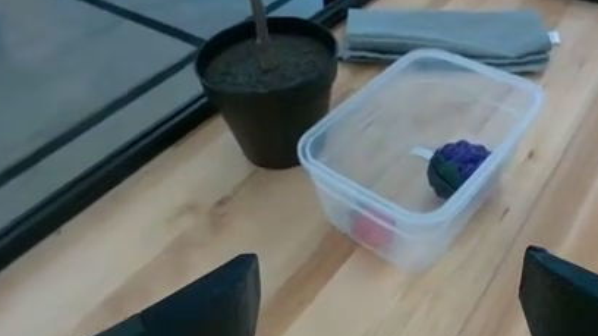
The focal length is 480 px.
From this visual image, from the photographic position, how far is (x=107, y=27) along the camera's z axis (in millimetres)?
2626

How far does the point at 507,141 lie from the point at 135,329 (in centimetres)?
30.2

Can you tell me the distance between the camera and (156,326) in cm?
7.1

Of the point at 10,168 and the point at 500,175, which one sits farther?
the point at 10,168

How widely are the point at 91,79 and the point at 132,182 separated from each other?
2.02 m

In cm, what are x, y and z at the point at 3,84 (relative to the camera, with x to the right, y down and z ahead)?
(-135.7, -38.2, 233.2)

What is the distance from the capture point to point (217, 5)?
8.791ft

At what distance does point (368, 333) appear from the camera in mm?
317

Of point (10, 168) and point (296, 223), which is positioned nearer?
point (296, 223)

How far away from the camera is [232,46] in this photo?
17.59 inches

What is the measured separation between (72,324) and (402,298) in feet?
0.79

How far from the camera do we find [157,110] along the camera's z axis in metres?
2.03

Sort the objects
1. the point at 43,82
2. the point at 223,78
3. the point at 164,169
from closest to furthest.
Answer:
1. the point at 223,78
2. the point at 164,169
3. the point at 43,82

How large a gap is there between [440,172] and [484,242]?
0.07 m

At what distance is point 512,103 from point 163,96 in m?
1.90

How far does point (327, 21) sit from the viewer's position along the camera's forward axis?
0.61 metres

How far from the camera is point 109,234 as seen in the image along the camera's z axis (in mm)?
413

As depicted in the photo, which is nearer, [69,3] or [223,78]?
[223,78]

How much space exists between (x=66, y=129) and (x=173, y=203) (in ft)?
5.91

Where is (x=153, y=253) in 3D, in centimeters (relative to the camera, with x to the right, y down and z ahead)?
(-11.7, 6.9, 39.3)

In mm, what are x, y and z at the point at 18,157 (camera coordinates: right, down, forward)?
(-1073, -36, 1923)

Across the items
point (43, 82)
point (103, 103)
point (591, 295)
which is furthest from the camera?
point (43, 82)

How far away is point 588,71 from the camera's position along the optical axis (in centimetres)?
49.5
